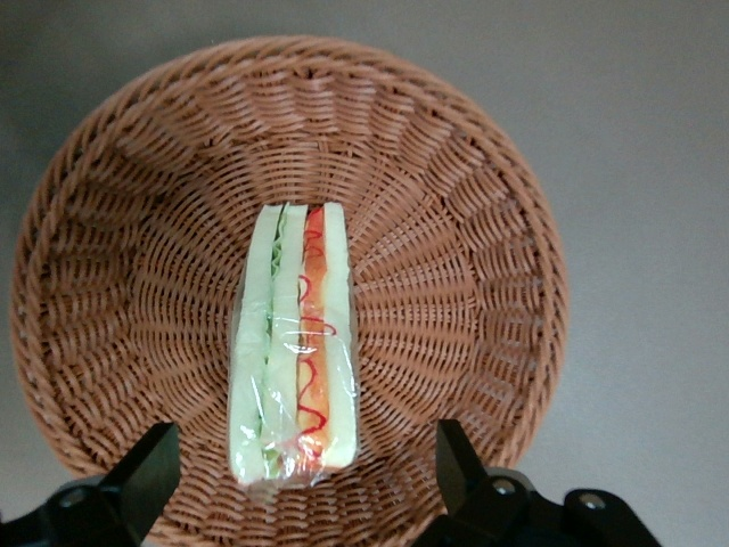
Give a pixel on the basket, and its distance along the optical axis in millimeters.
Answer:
(467, 218), 265 millimeters

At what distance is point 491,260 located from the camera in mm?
265

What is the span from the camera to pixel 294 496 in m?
0.283

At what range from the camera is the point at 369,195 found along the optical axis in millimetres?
265

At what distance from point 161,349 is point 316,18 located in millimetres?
220

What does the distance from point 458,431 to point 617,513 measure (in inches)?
1.92

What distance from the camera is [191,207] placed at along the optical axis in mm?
259

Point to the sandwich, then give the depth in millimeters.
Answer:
(294,343), 190 millimeters

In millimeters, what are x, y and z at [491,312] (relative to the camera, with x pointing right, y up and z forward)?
(77, -21, 274)

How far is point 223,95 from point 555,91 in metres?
0.200

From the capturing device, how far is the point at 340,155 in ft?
0.855

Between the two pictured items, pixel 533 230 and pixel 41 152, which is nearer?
pixel 533 230

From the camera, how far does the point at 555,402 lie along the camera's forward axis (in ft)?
1.013

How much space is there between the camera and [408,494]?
10.74 inches

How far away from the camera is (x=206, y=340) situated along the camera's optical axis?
26.8 cm

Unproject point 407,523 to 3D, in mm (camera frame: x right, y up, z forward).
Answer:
(24, -146, 263)

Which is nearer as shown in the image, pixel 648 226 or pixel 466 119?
pixel 466 119

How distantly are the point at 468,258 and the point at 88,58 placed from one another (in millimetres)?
255

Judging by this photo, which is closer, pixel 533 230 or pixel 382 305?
pixel 533 230
